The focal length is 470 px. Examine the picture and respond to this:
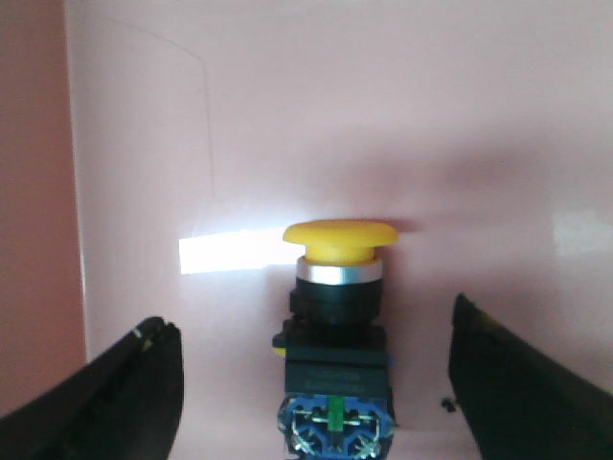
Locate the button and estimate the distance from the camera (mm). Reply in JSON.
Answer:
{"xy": [335, 335], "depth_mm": 154}

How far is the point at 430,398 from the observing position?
179 mm

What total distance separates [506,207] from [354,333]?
7.4 centimetres

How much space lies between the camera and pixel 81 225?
0.197 m

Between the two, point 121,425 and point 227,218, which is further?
point 227,218

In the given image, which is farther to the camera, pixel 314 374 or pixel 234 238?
pixel 234 238

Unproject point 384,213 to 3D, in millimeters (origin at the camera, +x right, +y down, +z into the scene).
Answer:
(31, -2, 181)

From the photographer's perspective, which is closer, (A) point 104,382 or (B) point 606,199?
(A) point 104,382

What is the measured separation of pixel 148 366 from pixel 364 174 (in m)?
0.112

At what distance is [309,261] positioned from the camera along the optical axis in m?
0.154

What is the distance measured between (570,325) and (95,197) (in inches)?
7.49

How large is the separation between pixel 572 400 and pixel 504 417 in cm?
1.8

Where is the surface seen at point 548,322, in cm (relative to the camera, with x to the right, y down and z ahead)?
(8.9, 3.8, 17.3)

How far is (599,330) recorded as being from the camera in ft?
0.562

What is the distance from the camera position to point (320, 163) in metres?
0.184

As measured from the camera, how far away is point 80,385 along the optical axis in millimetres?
83

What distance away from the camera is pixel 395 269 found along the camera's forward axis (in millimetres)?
181

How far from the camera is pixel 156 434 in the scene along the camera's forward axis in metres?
0.102
